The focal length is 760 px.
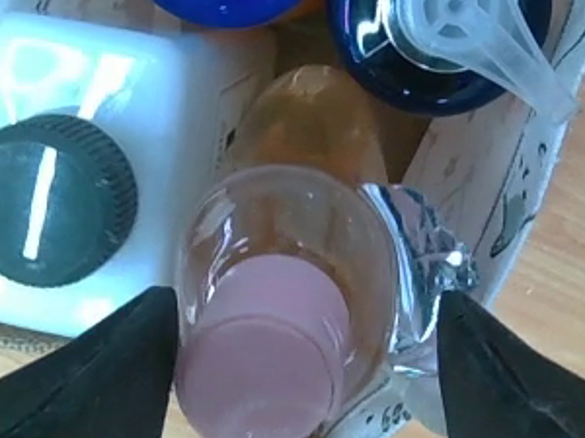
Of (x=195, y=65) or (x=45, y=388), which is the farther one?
(x=195, y=65)

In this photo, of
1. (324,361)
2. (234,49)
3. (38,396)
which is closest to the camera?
(38,396)

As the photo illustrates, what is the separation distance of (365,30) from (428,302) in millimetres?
66

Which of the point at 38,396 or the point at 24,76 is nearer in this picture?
the point at 38,396

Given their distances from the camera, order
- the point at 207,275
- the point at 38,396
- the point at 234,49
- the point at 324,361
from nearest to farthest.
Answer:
the point at 38,396, the point at 324,361, the point at 207,275, the point at 234,49

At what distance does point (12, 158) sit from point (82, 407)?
0.243ft

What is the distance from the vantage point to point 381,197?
17.5cm

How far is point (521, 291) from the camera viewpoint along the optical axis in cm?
33.7

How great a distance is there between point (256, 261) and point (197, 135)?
47mm

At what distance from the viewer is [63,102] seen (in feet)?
0.54

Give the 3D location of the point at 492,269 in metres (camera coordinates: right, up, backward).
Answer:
(0.048, -0.012, -0.179)

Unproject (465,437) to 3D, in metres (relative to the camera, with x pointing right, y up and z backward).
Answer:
(0.027, -0.034, -0.116)

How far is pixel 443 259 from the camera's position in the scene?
17.3 cm

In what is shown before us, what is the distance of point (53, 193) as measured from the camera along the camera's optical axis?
0.15m

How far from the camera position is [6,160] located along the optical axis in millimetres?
155

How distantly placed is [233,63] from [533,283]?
0.20 metres

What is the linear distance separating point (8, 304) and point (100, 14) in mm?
77

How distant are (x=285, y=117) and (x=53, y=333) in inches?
3.11

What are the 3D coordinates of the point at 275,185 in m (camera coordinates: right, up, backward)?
(-0.003, 0.007, -0.165)

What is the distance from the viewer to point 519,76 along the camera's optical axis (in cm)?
14.7

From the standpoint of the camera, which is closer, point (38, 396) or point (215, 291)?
point (38, 396)

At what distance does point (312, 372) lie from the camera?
0.426ft

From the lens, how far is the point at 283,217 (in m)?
0.16
